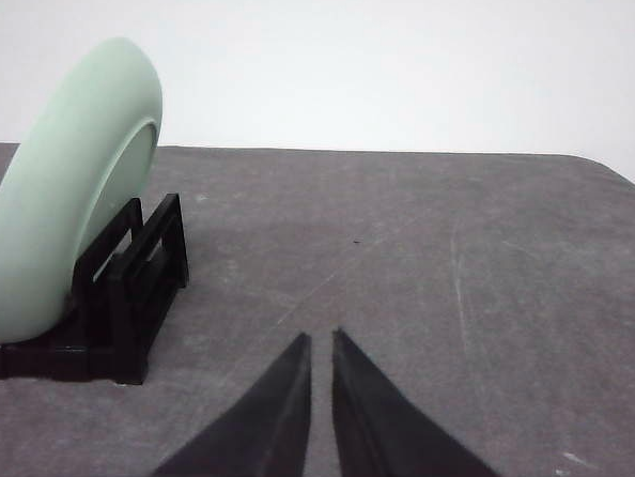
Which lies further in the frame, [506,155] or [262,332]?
[506,155]

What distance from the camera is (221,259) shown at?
429mm

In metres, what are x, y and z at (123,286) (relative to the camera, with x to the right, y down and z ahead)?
(-0.107, 0.026, 0.269)

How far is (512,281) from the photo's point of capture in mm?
413

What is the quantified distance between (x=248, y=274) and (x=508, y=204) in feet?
1.061

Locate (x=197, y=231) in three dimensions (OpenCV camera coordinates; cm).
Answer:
(-11.8, -0.7, 47.6)

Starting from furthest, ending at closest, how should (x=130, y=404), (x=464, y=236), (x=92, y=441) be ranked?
(x=464, y=236), (x=130, y=404), (x=92, y=441)

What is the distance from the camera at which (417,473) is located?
0.068 metres

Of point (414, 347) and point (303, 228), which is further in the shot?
point (303, 228)

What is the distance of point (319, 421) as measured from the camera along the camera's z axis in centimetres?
27.6

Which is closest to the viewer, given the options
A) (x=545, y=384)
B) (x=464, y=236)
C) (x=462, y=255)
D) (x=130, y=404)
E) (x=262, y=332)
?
(x=130, y=404)

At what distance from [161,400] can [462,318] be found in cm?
21.8

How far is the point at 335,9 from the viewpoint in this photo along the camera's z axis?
0.635 m

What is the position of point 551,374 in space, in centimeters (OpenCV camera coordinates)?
(15.1, 8.8, 31.5)

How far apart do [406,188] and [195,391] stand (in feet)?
1.254

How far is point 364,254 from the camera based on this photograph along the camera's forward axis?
1.467ft

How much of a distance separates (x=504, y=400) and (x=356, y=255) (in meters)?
0.188

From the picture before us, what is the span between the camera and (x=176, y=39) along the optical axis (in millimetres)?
649

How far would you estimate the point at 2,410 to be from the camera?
277mm

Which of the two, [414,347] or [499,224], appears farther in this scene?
[499,224]

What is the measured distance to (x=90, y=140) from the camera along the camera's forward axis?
23.2 cm

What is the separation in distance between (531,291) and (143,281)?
0.302 metres

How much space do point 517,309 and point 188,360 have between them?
248 millimetres
